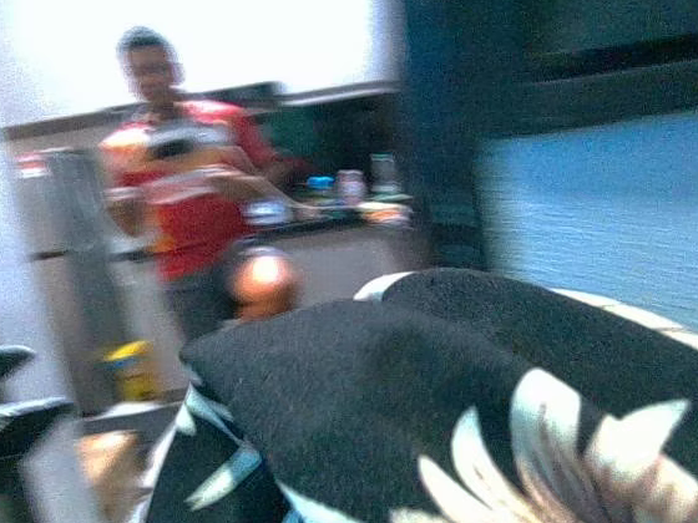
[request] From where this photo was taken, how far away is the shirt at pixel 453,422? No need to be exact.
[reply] 7 cm
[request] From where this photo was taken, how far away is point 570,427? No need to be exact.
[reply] 6 cm
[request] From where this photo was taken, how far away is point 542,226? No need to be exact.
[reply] 38 cm
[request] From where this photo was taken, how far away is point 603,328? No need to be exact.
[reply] 8 cm
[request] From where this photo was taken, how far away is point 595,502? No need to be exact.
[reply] 6 cm
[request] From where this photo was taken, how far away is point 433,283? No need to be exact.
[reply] 10 cm
